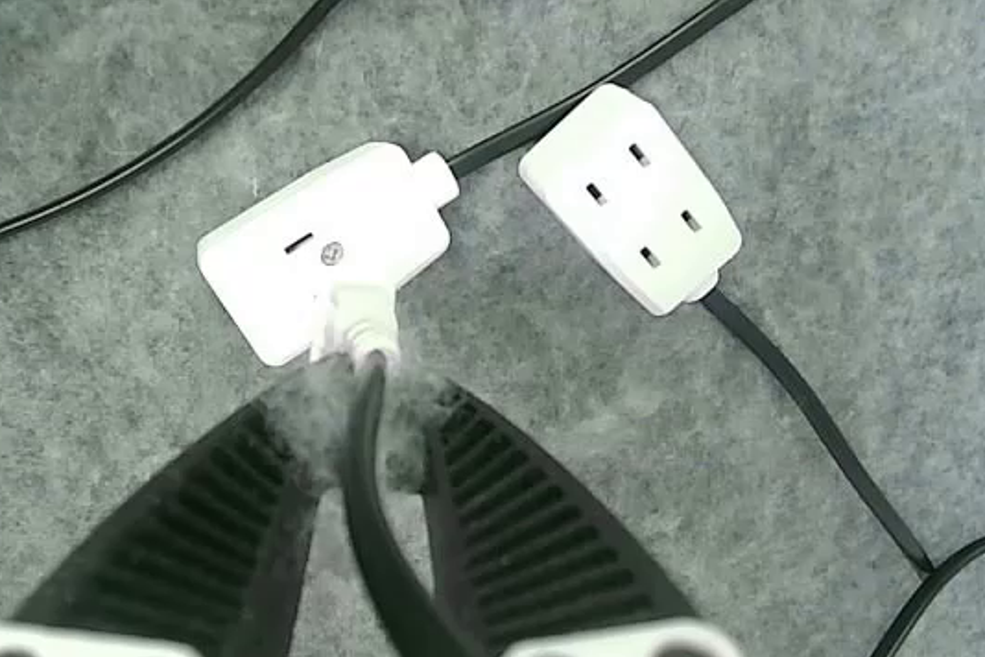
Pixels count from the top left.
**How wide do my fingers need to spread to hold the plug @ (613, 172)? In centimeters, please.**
roughly 3.0 cm

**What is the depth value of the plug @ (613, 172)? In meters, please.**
I'd say 0.177 m.

